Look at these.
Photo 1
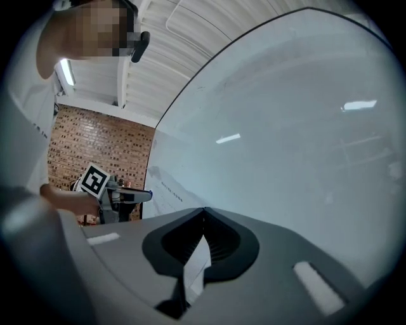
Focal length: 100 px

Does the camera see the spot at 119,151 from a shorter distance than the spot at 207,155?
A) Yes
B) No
B) No
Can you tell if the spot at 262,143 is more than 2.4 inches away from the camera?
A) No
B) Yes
B) Yes
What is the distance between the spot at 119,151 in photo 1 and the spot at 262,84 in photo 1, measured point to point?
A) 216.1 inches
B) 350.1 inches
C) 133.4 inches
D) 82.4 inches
D) 82.4 inches
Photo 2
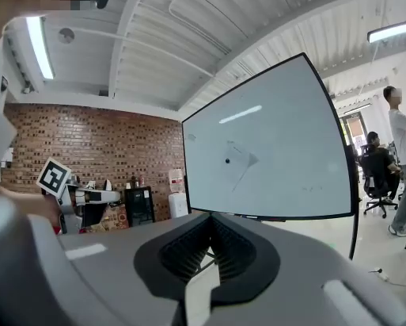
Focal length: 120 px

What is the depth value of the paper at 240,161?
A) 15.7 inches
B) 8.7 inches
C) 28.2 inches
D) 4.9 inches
C) 28.2 inches
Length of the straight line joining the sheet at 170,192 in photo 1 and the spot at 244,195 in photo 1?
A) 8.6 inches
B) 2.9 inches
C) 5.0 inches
A) 8.6 inches
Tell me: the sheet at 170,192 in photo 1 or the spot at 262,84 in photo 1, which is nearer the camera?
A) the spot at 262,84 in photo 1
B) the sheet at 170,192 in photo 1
A) the spot at 262,84 in photo 1
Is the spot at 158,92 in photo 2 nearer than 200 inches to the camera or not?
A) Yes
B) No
A) Yes
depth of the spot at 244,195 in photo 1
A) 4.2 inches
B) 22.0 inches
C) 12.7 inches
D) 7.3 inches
A) 4.2 inches
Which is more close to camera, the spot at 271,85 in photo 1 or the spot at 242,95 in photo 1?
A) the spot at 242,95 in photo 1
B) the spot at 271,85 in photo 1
B) the spot at 271,85 in photo 1
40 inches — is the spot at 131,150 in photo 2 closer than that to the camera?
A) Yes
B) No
B) No
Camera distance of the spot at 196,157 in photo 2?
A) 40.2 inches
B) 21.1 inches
A) 40.2 inches
